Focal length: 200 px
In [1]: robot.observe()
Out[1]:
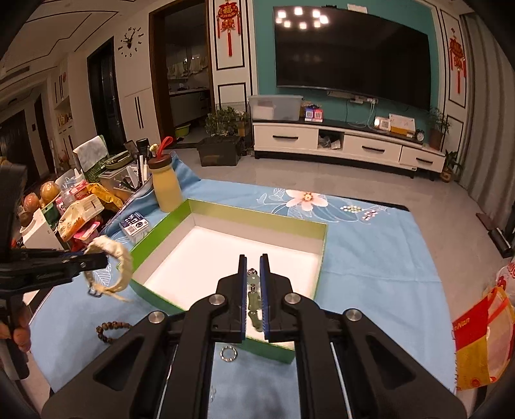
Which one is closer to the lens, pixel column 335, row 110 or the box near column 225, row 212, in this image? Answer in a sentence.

Between the box near column 225, row 212 and pixel column 335, row 110, the nearer to the camera turns out to be the box near column 225, row 212.

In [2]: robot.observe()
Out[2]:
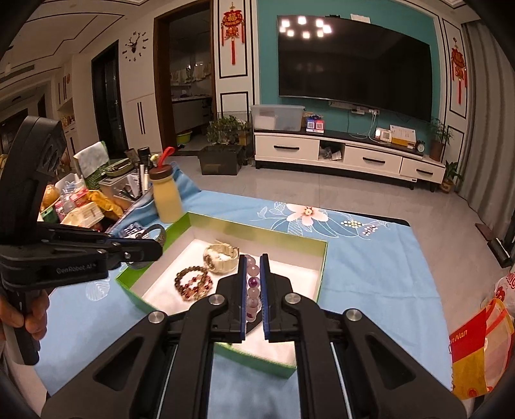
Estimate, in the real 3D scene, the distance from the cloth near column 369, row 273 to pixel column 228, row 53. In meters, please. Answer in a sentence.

The cloth near column 369, row 273 and pixel column 228, row 53 sit about 2.26 m from each other.

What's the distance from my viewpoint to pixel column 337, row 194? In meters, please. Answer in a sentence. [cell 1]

The estimated depth of pixel column 337, row 194 from the camera is 1.38 m.

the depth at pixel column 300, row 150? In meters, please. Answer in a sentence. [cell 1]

The z-distance from the camera to pixel column 300, row 150 is 1.76 m.

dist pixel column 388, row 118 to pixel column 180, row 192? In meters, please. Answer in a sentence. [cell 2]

In the real scene, pixel column 388, row 118 and pixel column 180, row 192 are separated by 2.08 m, point to point.

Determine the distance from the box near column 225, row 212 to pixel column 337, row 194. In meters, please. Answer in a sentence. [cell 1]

The Euclidean distance from the box near column 225, row 212 to pixel column 337, row 194 measures 1.21 m.

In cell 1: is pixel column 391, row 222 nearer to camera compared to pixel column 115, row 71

Yes

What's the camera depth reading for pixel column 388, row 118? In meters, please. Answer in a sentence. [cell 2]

The range from the camera to pixel column 388, row 118 is 1.54 m.

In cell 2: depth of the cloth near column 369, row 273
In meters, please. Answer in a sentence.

Along the camera's viewing axis, the cloth near column 369, row 273 is 0.32 m out.

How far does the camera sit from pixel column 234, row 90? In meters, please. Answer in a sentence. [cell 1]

The camera depth at pixel column 234, row 90 is 1.84 m.

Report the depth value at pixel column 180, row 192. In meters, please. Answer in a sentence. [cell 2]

The camera sees pixel column 180, row 192 at a depth of 0.55 m.

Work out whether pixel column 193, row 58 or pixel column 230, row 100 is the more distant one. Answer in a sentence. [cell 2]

Between pixel column 193, row 58 and pixel column 230, row 100, the greater distance from the camera belongs to pixel column 193, row 58.

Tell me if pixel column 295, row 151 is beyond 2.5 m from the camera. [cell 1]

No

